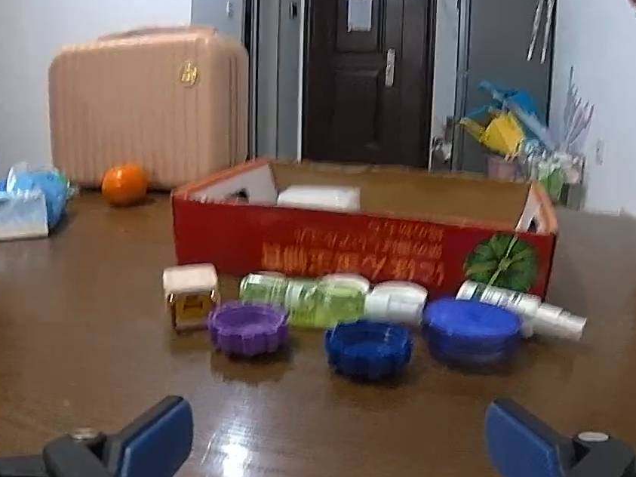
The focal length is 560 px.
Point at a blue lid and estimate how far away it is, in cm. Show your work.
Location: (472, 329)
Edge pixels: (421, 330), (521, 336)
Apparent size = √((521 − 421)² + (336 − 330)²) = 100 px
Real size ≈ 6.4 cm
Distance = focal length × real size / apparent size = 560 × 6.4 / 100 = 35.8 cm
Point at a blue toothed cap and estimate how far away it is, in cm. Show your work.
Location: (367, 346)
Edge pixels: (325, 351), (412, 351)
Apparent size = 412 − 325 = 87 px
Real size ≈ 5.2 cm
Distance = focal length × real size / apparent size = 560 × 5.2 / 87 = 33.5 cm
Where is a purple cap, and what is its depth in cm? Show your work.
Location: (250, 326)
Edge pixels: (207, 329), (287, 329)
Apparent size = 287 − 207 = 80 px
Real size ≈ 5.2 cm
Distance = focal length × real size / apparent size = 560 × 5.2 / 80 = 36.4 cm
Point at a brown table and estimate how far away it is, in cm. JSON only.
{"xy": [37, 333], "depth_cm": 37.2}
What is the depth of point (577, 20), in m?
2.269
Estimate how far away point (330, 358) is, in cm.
34.3
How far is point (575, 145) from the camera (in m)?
2.313
